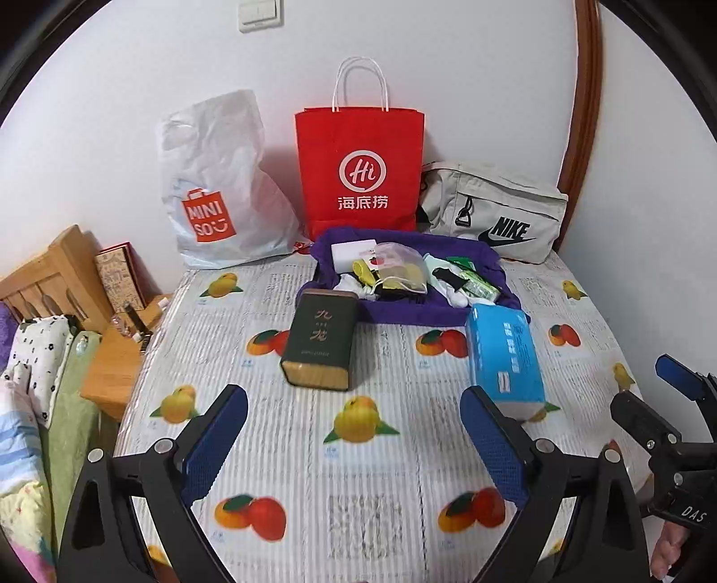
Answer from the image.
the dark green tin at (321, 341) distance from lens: 317 mm
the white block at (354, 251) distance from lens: 469 mm
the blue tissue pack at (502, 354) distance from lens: 305 mm
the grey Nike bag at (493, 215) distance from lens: 480 mm
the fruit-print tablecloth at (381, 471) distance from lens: 267 mm
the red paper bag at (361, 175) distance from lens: 465 mm
